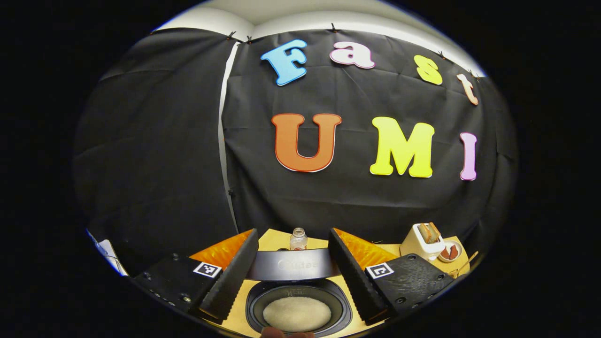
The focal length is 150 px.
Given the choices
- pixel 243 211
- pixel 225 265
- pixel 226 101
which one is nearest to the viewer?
pixel 225 265

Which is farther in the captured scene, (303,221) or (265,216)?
(265,216)

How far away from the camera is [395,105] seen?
51.7cm

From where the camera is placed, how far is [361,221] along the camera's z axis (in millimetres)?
625

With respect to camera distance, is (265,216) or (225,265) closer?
(225,265)

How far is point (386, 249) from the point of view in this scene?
492mm

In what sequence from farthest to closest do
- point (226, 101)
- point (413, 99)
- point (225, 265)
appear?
point (226, 101)
point (413, 99)
point (225, 265)

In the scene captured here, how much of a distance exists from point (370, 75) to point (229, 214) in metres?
1.131

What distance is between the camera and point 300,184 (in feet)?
2.232

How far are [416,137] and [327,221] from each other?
0.612 metres

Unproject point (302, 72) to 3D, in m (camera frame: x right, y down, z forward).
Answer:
(0.014, -0.561, 0.595)

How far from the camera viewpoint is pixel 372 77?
1.682 ft

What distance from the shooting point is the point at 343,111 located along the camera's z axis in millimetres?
596

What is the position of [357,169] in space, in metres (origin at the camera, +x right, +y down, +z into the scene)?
(0.250, -0.008, 0.614)

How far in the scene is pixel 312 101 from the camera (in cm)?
62.3

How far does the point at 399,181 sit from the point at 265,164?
639 millimetres

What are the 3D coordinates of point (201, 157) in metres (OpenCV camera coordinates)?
(-0.470, -0.075, 0.601)

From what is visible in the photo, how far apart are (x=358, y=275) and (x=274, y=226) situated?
0.769 m

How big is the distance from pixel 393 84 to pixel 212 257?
0.846 metres

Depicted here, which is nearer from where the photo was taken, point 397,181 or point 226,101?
point 397,181

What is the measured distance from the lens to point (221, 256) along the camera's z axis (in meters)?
0.084

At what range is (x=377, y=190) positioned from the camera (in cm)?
60.0

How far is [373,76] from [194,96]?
0.853 meters
